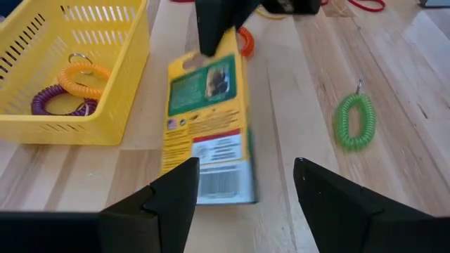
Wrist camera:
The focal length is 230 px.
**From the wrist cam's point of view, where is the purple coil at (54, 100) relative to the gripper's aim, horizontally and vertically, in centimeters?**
Left by 17.1 centimeters, up by 0.5 centimeters

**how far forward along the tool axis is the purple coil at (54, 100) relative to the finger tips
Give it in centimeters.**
11.1 centimeters

